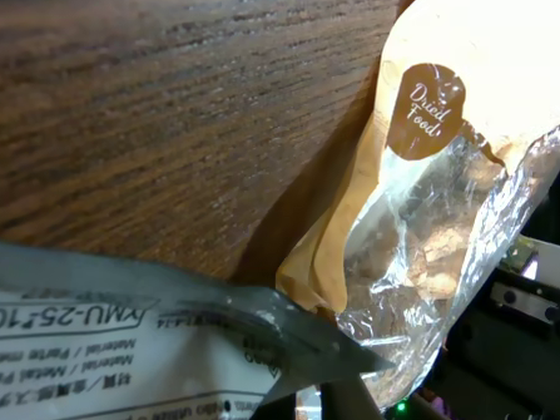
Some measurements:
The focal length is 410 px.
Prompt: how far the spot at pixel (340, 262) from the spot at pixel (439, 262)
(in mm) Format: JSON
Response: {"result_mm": 45}

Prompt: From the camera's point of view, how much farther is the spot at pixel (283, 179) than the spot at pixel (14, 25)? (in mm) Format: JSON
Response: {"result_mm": 45}

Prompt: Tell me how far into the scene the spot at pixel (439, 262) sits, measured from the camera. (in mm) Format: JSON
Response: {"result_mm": 124}

